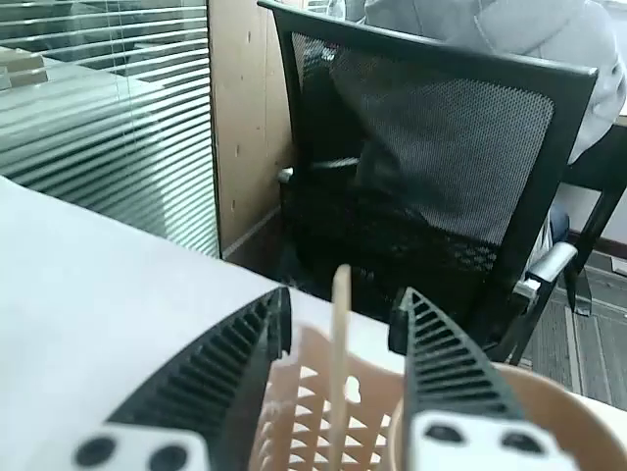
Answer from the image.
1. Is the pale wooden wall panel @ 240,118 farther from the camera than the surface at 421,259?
yep
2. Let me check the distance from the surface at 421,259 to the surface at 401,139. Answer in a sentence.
Going straight from the surface at 421,259 to the surface at 401,139 covers 196 millimetres.
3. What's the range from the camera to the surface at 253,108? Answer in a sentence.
The distance from the camera to the surface at 253,108 comes out to 1067 millimetres.
